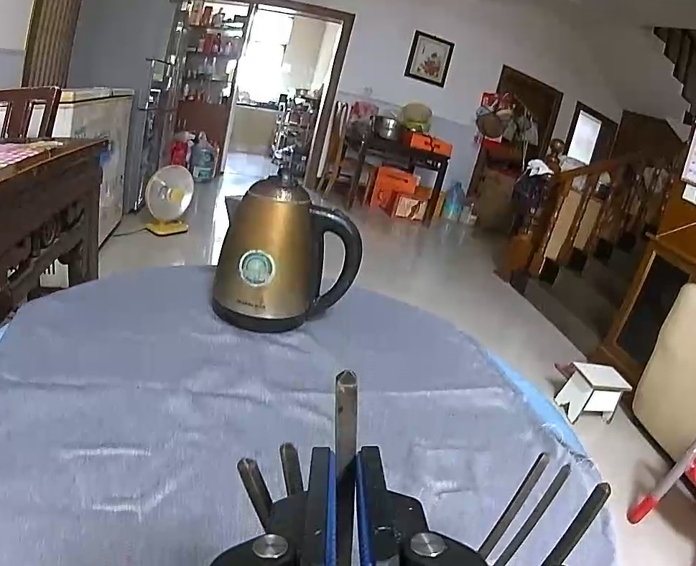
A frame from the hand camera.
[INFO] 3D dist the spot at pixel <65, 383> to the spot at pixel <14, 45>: 2.29 m.
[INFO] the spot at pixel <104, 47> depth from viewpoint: 2.28 m.
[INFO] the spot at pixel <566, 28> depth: 4.32 m.
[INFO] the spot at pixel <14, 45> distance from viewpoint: 1.57 m.
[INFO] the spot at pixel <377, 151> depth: 4.28 m.
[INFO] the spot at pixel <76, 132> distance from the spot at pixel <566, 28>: 5.37 m.
